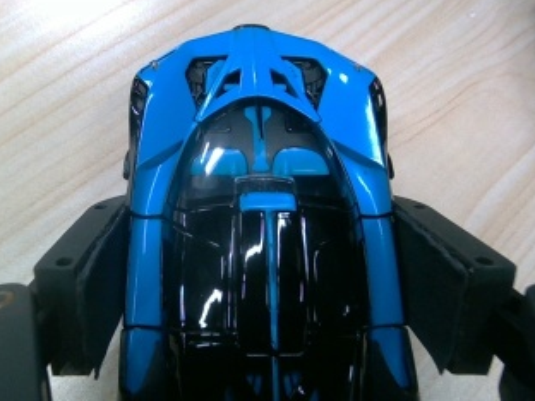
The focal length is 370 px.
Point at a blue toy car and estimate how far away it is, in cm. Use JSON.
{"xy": [263, 316], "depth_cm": 7.1}
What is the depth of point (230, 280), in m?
0.073
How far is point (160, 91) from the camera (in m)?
0.090
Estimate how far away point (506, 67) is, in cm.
13.8
